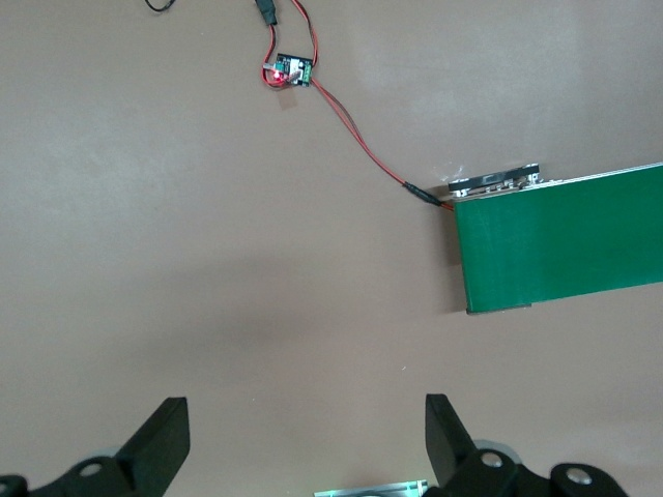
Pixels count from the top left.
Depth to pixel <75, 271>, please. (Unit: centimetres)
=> 62.2 cm.
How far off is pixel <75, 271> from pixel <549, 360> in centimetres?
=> 74.8 cm.
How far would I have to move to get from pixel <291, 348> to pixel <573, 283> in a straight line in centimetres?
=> 40.8 cm.
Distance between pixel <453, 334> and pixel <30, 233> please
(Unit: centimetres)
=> 66.7 cm.
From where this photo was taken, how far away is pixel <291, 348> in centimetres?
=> 63.0 cm.
